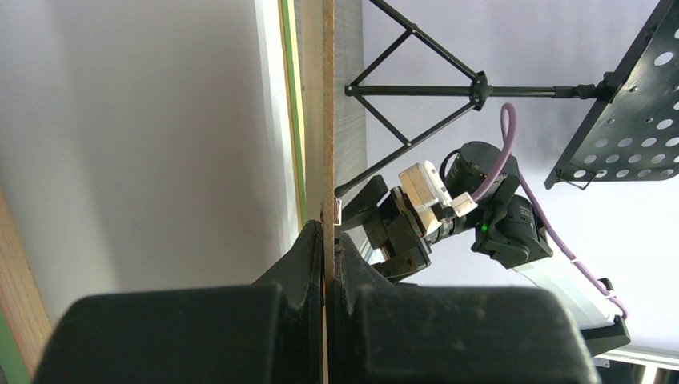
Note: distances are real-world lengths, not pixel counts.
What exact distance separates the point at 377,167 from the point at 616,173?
0.519 meters

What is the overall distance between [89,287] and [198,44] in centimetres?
19.2

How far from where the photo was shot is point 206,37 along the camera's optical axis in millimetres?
281

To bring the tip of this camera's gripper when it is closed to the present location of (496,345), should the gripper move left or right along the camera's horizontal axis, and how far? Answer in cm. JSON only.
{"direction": "right", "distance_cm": 1.7}

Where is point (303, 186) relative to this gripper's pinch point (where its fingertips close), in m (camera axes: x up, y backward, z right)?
(0.027, -0.328, -0.046)

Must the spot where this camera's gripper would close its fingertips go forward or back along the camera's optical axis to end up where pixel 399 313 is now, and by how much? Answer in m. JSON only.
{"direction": "back", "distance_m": 0.117}

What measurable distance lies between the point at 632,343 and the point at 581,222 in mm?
362

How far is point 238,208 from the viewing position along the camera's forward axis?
336mm

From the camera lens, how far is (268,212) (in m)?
0.393

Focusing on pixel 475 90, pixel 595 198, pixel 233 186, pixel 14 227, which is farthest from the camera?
pixel 595 198

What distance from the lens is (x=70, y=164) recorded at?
187mm

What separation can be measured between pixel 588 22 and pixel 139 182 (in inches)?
33.84

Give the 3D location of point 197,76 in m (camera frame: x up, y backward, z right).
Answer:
(0.093, -0.275, -0.114)

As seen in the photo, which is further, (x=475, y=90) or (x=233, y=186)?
(x=475, y=90)

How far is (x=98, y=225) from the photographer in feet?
0.672

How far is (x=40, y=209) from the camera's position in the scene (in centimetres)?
17.5

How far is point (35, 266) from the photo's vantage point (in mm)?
174

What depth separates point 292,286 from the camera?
8.2 cm

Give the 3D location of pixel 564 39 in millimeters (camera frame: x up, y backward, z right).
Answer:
(321, -715, 469)

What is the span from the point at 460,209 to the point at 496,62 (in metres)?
0.598

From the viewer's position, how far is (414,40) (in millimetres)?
785

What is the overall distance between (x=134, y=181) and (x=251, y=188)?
5.38 inches

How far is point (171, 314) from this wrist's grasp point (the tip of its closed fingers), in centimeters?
11.8

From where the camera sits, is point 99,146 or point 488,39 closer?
point 99,146

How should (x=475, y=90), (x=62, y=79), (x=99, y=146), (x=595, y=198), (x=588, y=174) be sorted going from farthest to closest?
(x=595, y=198) > (x=588, y=174) > (x=475, y=90) > (x=99, y=146) > (x=62, y=79)

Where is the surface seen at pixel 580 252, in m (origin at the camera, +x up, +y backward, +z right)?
(-0.147, -0.841, 0.591)

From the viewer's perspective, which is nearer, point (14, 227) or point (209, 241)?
point (14, 227)
